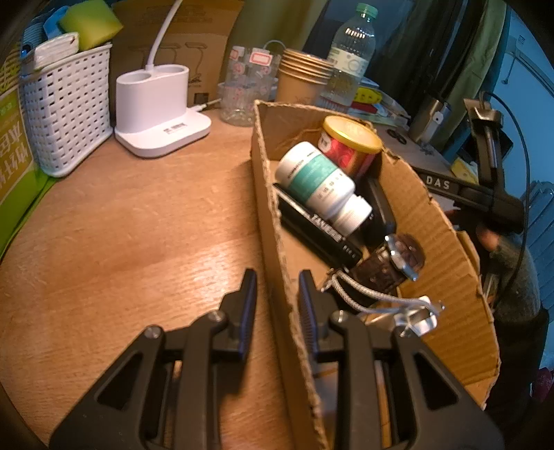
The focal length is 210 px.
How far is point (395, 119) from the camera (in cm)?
49.7
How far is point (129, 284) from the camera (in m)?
0.105
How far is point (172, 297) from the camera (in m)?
0.110
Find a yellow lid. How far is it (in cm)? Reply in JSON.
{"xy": [345, 130], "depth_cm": 15.9}
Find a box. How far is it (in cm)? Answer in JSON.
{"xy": [450, 268], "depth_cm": 10.6}
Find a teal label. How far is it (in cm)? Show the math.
Position in the image: (310, 177)
Opposite edges: (301, 168), (319, 185)
Size in the image = sqrt((319 - 301)^2 + (185 - 168)^2) = 25 px
Physical size: about 1.8 cm
Distance = focal length * physical size / size in the image = 210 * 1.8 / 25 = 15.1 cm
